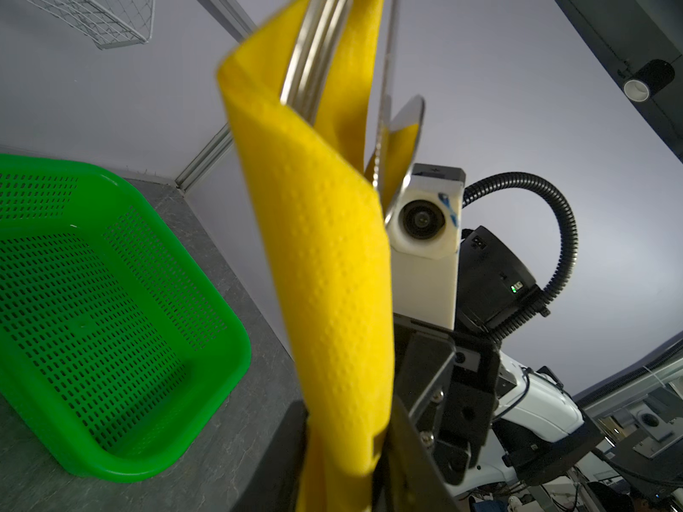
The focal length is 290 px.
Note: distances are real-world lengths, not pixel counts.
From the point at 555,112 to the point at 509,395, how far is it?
2.019ft

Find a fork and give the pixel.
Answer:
(313, 58)

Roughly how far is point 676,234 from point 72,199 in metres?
1.137

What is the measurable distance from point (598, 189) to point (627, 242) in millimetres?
130

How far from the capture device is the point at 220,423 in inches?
18.29

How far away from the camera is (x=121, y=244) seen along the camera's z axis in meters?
0.466

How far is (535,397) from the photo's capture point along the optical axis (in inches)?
13.61

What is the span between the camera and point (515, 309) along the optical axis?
0.701ft

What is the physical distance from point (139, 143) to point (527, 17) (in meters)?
0.883

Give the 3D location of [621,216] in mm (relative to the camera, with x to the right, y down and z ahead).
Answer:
(620, -81, 642)

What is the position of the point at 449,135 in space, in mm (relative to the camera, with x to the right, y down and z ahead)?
(258, -270, 686)

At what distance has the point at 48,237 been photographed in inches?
15.98

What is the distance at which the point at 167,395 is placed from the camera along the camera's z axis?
41.6 centimetres

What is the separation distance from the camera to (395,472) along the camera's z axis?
0.063 meters

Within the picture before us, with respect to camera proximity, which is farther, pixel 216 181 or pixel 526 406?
pixel 216 181

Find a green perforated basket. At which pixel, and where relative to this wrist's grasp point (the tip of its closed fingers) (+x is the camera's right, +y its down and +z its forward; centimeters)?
[79,310], offset (-35.1, 1.9, 28.8)

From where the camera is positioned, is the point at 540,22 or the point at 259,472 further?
the point at 540,22

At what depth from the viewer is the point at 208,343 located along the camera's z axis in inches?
18.83

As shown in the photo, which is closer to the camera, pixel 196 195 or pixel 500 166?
pixel 500 166
